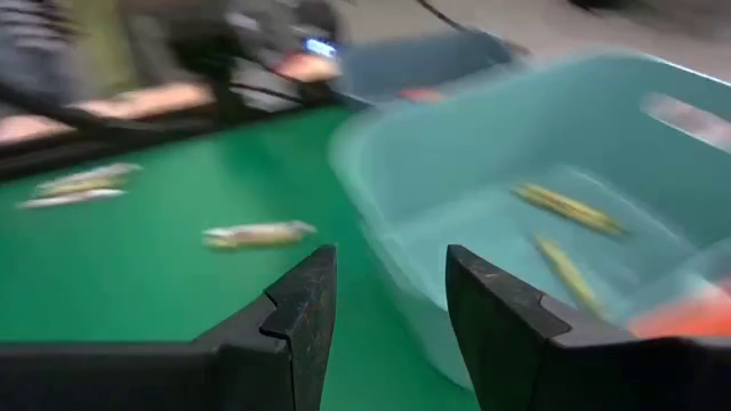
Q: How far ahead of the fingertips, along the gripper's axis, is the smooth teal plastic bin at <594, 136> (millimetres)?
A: 253
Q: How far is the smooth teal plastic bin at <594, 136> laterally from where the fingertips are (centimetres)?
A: 20.7 right
